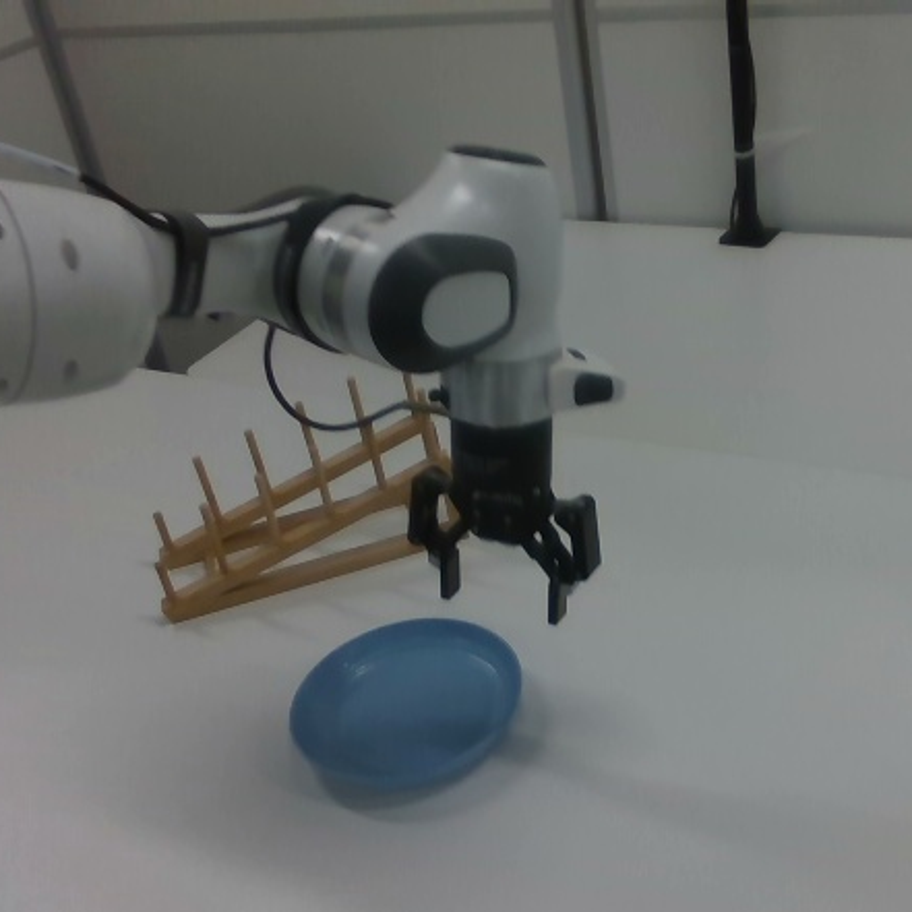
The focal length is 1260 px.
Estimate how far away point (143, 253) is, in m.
0.634
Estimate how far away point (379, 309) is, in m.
0.756
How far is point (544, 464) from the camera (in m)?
0.908
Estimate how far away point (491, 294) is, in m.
0.789
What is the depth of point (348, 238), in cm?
77.7
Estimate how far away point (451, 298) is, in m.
0.769
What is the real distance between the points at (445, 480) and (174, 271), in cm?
27.1
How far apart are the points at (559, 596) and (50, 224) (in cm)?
47.2
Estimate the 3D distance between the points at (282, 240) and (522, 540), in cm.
27.4
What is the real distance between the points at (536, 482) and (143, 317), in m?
0.343
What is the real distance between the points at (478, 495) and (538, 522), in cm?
5.0
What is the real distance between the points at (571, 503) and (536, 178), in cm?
23.6
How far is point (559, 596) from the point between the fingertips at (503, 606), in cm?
5.6
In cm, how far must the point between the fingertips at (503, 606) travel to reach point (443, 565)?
5.7
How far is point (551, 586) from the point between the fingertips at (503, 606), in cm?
5.8
